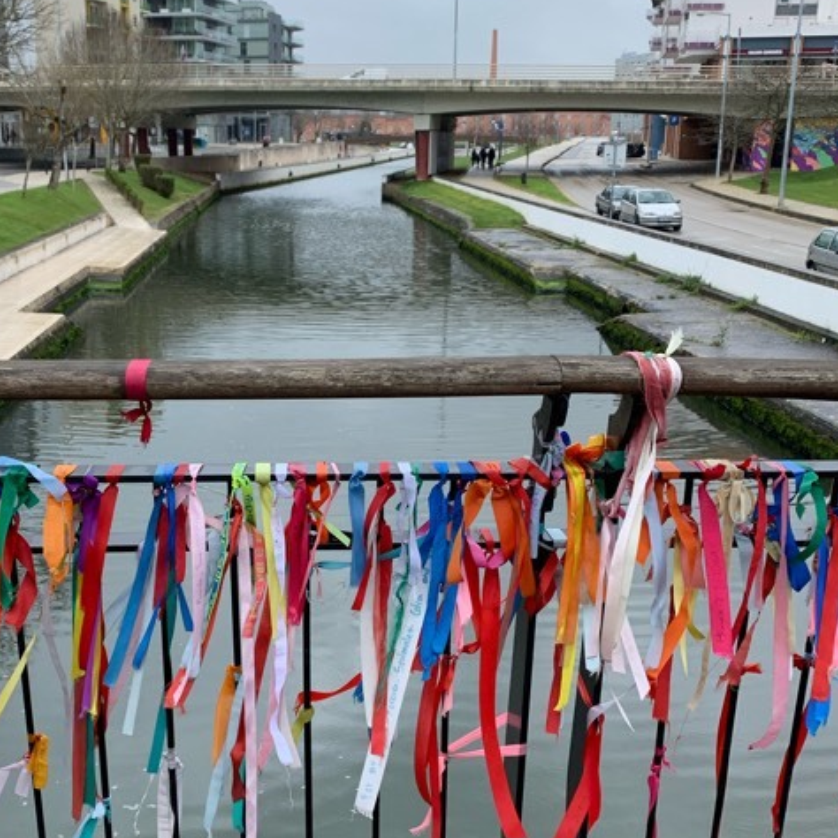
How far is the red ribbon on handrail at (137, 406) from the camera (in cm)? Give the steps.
Edges: (138, 358), (141, 443)
Actual size ≈ 15.6 cm
Size in pixels = √((141 - 138)² + (443 - 358)²) = 85 px
Focal length ≈ 1150 px
Depth = focal length × actual size / size in pixels = 1150 × 15.6 / 85 = 211.1 cm
